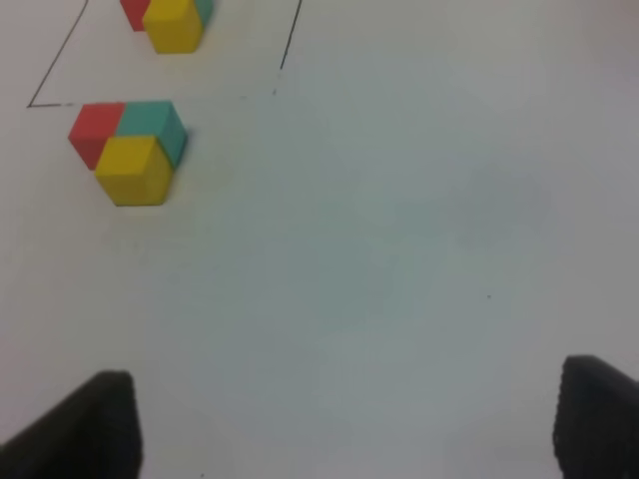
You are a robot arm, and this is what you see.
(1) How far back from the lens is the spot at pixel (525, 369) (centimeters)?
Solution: Around 36.8 centimeters
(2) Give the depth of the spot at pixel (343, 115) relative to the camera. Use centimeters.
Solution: Around 52.9 centimeters
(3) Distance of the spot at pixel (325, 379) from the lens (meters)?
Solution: Around 0.382 meters
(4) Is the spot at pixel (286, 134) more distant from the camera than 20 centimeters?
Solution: Yes
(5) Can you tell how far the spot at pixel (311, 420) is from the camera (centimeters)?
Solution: Around 36.8 centimeters
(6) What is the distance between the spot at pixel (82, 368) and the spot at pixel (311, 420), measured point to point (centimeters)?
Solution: Around 16.4 centimeters
